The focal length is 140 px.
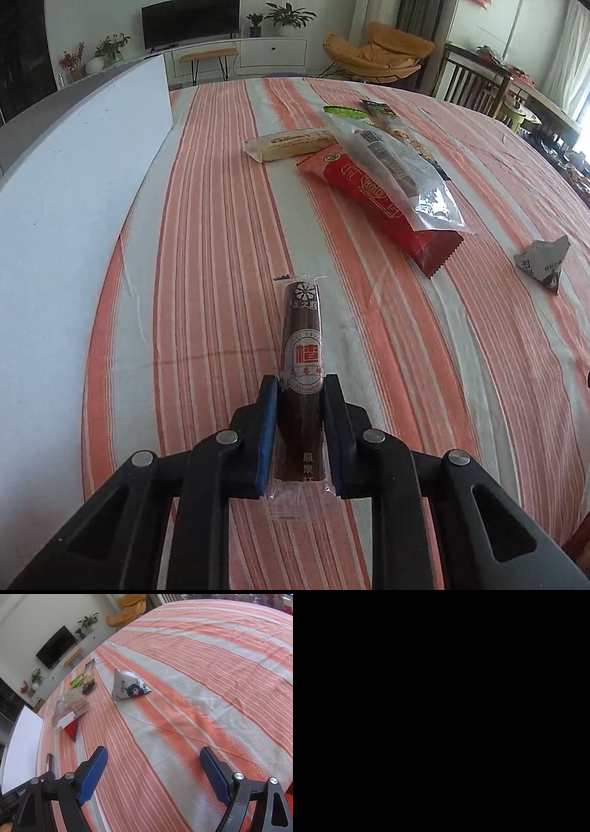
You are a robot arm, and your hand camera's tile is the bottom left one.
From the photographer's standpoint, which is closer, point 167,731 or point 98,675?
point 167,731

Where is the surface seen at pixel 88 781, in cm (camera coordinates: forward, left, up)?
(7.4, 3.8, -4.5)

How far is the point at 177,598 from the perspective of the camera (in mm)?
1462

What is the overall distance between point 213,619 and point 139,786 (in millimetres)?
379

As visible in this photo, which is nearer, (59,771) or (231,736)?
(231,736)

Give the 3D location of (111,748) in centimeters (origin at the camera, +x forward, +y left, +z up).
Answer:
(17.7, 4.8, -4.8)

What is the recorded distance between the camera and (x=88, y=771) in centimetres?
7.8

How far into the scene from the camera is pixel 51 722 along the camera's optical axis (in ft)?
1.051

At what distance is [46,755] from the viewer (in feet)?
0.879

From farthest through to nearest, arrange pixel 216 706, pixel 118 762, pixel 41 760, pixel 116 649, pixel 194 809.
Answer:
pixel 116 649 → pixel 41 760 → pixel 118 762 → pixel 216 706 → pixel 194 809

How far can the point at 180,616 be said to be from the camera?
34.4 centimetres

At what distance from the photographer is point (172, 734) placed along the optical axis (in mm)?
146

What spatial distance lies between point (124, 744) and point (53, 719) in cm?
28.1

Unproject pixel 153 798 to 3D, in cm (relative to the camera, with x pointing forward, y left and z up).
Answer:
(11.5, -0.6, -8.5)

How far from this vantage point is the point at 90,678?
0.321m

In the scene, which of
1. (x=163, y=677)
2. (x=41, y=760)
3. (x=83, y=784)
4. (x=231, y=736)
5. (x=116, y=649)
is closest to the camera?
(x=83, y=784)

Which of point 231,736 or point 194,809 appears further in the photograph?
point 231,736

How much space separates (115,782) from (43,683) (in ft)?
10.255

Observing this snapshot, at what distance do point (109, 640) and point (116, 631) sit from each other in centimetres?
186.0

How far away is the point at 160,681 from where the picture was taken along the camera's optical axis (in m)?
0.204

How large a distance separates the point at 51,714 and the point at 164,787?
1.522 feet

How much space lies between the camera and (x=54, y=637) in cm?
197.3

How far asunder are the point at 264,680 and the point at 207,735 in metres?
0.107
